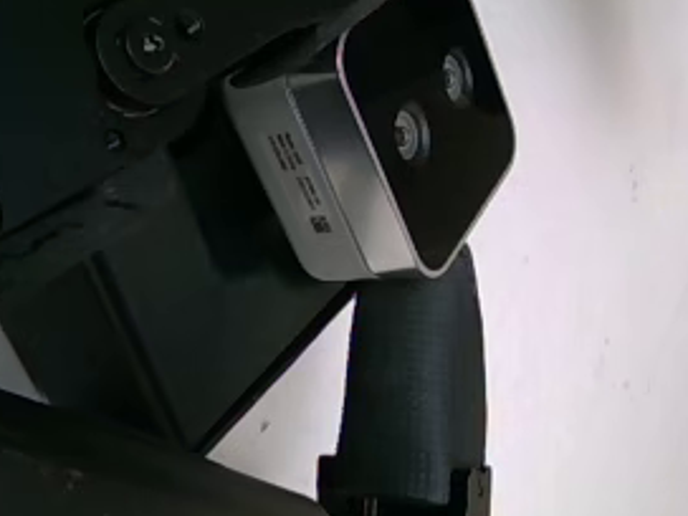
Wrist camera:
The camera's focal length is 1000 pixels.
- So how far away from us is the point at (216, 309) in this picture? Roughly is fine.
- 6 in
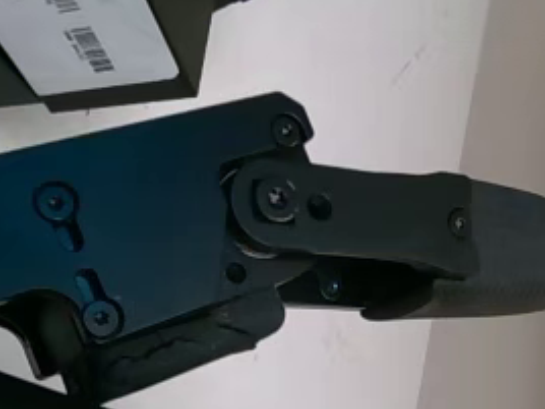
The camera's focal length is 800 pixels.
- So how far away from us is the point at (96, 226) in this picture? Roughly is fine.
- 3 in
